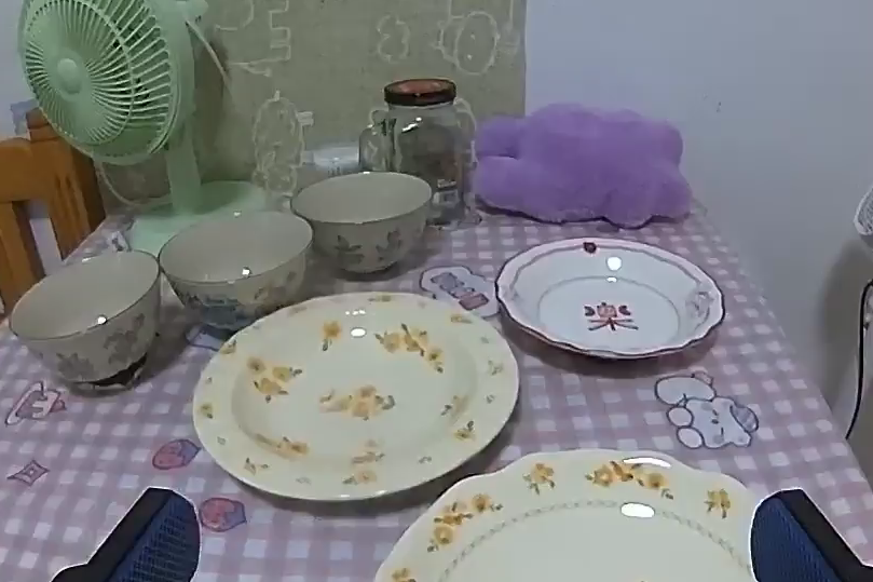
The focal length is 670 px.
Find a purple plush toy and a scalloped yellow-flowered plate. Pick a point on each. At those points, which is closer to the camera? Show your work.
Purple plush toy: pixel (565, 162), depth: about 65.0 cm
Scalloped yellow-flowered plate: pixel (356, 396), depth: about 43.1 cm
Depths: 43.1 < 65.0
Answer: scalloped yellow-flowered plate
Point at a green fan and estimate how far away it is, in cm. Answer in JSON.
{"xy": [104, 36], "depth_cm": 46.1}
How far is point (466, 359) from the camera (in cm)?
43.2
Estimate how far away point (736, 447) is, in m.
0.39
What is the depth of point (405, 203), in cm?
60.0
